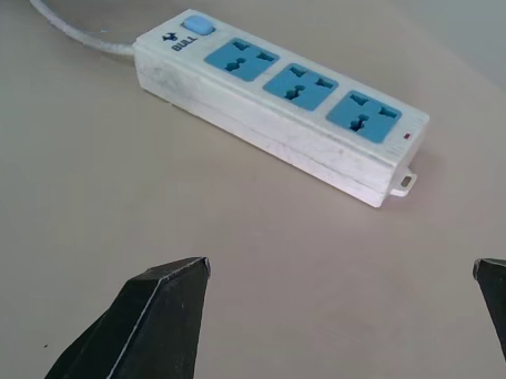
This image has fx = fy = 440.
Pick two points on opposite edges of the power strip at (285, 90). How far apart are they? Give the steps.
Real span: about 6.2 cm
Edges: (257, 147), (302, 57)
Apparent span = sqrt((302 - 257)^2 + (147 - 57)^2) = 101 px
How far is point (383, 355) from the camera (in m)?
0.207
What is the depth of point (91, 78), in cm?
29.8
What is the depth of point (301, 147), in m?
0.247
